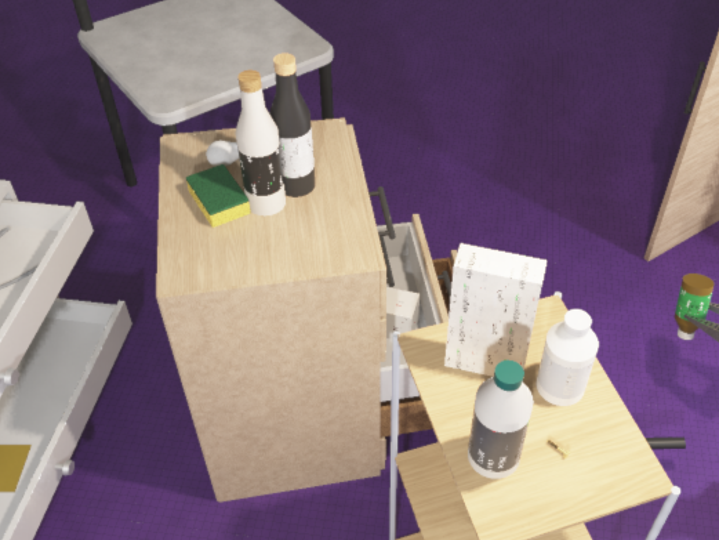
**Question:** Compared with the box @ (491,308), is the bottle @ (693,303) closer to the camera?
[1] No
[2] Yes
**Answer:** 1

**Question:** Distance of the surface at (162,533) from the lens?
[1] 1.0 meters
[2] 1.6 meters
**Answer:** 2

**Question:** Going by depth from the camera, is the surface at (284,126) the nearer one relative to the surface at (494,329)?
[1] No
[2] Yes
**Answer:** 1

**Question:** I want to know how far the surface at (599,347) is from the camera.
[1] 0.9 meters
[2] 0.4 meters
[3] 0.2 meters
[4] 1.8 meters
**Answer:** 4

